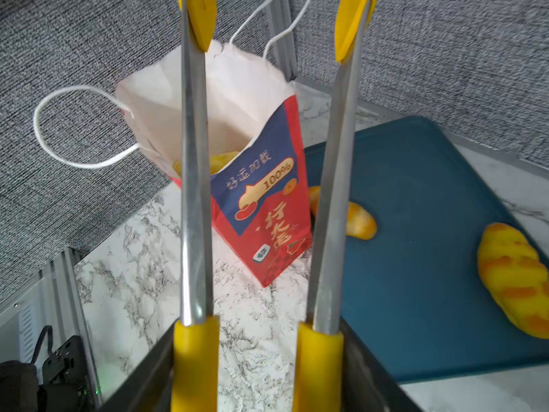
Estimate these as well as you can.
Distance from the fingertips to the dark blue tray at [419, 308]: 0.309m.
